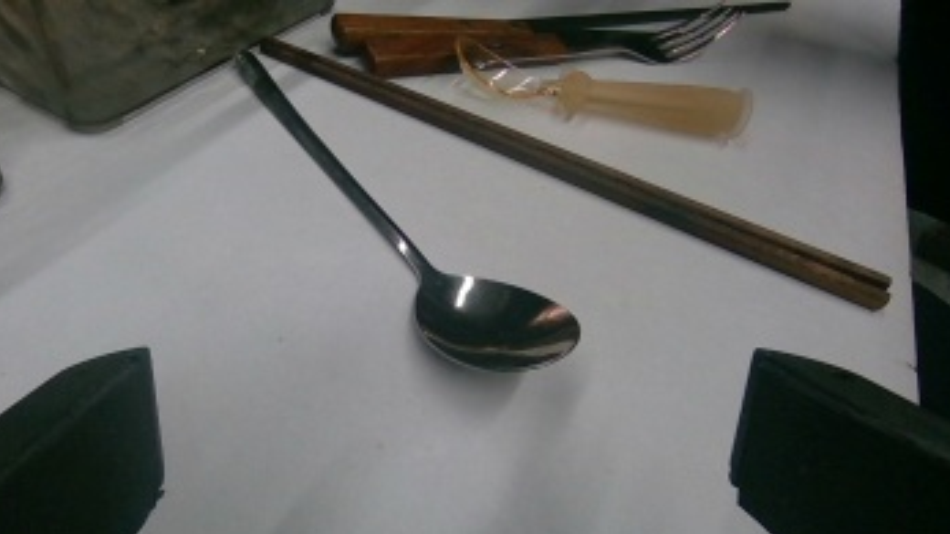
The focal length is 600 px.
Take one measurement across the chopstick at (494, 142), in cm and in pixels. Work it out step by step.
Actual size ~ 24.9 cm
Edges: (265, 53), (888, 296)
Apparent size = sqrt((888 - 265)**2 + (296 - 53)**2) = 669 px
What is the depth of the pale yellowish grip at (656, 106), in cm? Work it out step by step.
Actual size ~ 8.2 cm
Edges: (558, 95), (748, 117)
Apparent size = sqrt((748 - 558)**2 + (117 - 95)**2) = 191 px
Depth = focal length * actual size / apparent size = 600 * 8.2 / 191 = 25.8 cm
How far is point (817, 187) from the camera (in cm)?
24.6
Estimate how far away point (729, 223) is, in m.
0.212
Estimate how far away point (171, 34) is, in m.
0.206
